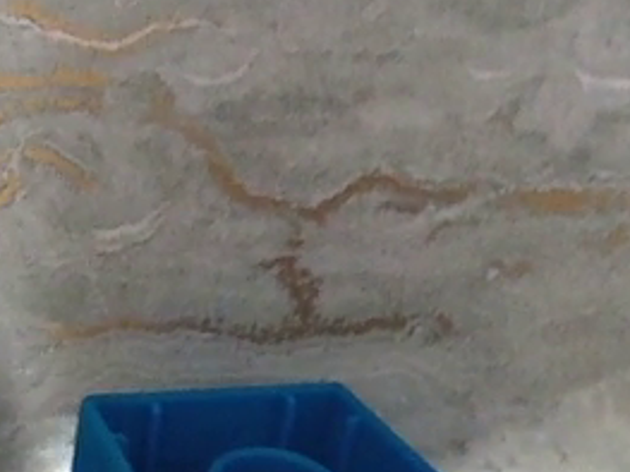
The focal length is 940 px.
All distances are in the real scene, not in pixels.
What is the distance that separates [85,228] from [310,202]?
0.086ft

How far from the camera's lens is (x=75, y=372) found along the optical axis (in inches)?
4.43

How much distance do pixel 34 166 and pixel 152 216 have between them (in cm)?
1.5

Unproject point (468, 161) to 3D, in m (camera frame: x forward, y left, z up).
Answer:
(0.105, -0.017, 0.008)

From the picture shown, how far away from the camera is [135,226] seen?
108 mm

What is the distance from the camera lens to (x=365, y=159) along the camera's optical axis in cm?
10.5

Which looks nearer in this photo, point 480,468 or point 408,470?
point 408,470

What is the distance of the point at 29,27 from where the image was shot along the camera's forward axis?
103mm

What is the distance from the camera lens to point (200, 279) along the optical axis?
109mm

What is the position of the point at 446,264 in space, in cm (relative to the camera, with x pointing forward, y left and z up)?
(10.8, -1.5, -0.3)

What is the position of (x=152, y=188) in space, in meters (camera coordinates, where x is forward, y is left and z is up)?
(0.107, 0.019, 0.006)

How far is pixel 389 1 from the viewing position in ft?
0.330

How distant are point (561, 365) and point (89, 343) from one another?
0.183ft

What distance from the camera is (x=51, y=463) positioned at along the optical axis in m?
0.116

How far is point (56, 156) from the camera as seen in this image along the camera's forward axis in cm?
10.6

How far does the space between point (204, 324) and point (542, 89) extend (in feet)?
0.154

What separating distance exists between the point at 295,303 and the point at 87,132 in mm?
31

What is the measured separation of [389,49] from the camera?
4.02 inches
